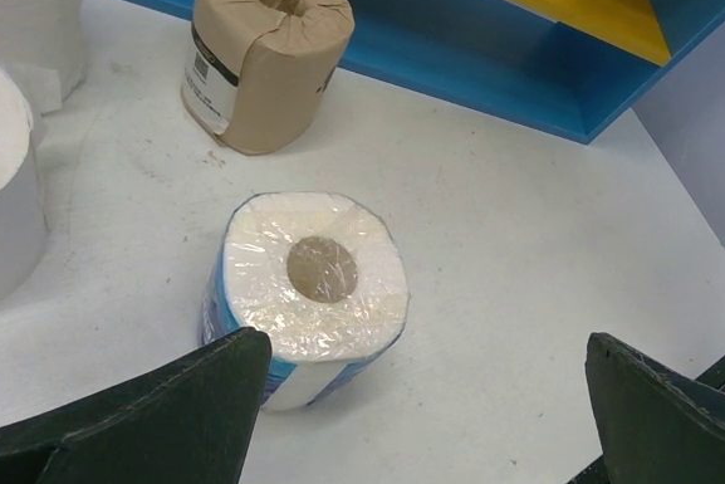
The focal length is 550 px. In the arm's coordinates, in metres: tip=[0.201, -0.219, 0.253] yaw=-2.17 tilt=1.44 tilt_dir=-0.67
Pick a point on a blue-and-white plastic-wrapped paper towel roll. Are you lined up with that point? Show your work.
Blue-and-white plastic-wrapped paper towel roll: pixel (307, 282)
Going straight down, the gripper lands at: (245, 482)
Offset right in the picture ≈ -0.006 m (measured parallel to the ground, though from here the point appears right of the landing spot)
Offset up in the picture ≈ 0.084 m
Picture right, in the arm's axes = (cos(yaw), sin(yaw)) = (cos(-2.17), sin(-2.17)) = (-0.564, -0.826)
Picture up, in the arm's axes = (-sin(yaw), cos(yaw)) = (0.826, -0.564)
Move = offset right × picture right + offset up × picture up = -0.006 × (-0.564, -0.826) + 0.084 × (0.826, -0.564) = (0.073, -0.042) m
Target = tip + move = (0.201, -0.219) + (0.073, -0.042) = (0.274, -0.261) m
Length of the move = √(0.073² + (-0.042)²) = 0.084 m
Lined up (within 0.02 m)? 0.084 ≥ 0.02, so no
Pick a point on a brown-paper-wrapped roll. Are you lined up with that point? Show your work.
Brown-paper-wrapped roll: pixel (274, 15)
Going straight down, the gripper lands at: (245, 482)
Offset right in the picture ≈ -0.058 m (measured parallel to the ground, though from here the point appears right of the landing spot)
Offset up in the picture ≈ 0.270 m
Picture right, in the arm's axes = (cos(yaw), sin(yaw)) = (cos(-2.17), sin(-2.17)) = (-0.564, -0.826)
Picture up, in the arm's axes = (-sin(yaw), cos(yaw)) = (0.826, -0.564)
Move = offset right × picture right + offset up × picture up = -0.058 × (-0.564, -0.826) + 0.270 × (0.826, -0.564) = (0.256, -0.104) m
Target = tip + move = (0.201, -0.219) + (0.256, -0.104) = (0.457, -0.323) m
Length of the move = √(0.256² + (-0.104)²) = 0.276 m
Lined up (within 0.02 m)? 0.276 ≥ 0.02, so no
